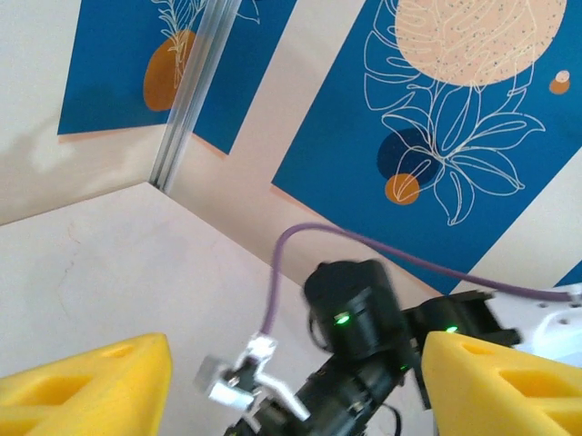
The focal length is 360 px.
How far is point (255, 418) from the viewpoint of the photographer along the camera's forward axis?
11.22 inches

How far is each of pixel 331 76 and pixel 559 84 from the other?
357mm

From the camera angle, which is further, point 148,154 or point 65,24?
point 148,154

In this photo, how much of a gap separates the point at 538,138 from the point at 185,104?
64.8 cm

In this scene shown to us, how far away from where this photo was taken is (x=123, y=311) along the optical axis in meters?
0.48

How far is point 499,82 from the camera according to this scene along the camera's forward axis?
56.4 centimetres

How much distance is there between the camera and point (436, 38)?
1.892 ft

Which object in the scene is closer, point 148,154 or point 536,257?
point 536,257

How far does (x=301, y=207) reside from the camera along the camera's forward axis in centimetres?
74.2

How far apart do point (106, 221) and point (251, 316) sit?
0.977ft

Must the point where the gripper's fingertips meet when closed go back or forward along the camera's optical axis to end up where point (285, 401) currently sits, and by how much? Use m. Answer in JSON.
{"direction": "forward", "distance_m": 0.167}

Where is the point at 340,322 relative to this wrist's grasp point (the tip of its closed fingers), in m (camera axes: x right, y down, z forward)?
(0.034, 0.042, 0.168)

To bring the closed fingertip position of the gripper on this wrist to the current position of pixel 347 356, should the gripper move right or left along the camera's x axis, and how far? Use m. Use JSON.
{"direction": "right", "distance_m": 0.042}

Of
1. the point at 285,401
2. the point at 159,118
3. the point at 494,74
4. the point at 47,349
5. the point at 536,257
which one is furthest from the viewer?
the point at 159,118

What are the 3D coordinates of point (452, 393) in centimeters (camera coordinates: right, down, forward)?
(3.6, 3.9, 7.8)

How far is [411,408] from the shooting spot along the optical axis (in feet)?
1.92

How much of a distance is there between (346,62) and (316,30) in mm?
77

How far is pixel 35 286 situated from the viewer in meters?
0.45

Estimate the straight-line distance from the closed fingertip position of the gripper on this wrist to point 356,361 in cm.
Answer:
22.1

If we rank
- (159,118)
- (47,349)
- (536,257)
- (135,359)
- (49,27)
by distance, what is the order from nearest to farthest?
(135,359), (47,349), (49,27), (536,257), (159,118)

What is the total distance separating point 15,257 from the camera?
1.550 ft

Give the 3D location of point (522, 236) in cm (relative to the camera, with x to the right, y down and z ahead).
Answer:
(40.2, 3.3, 61.7)

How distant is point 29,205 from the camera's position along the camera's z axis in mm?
547

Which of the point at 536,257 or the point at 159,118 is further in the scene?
the point at 159,118

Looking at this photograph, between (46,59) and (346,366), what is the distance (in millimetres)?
500

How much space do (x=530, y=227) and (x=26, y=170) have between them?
0.80m

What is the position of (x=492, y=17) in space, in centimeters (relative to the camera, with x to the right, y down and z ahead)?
(30.9, -30.7, 54.4)
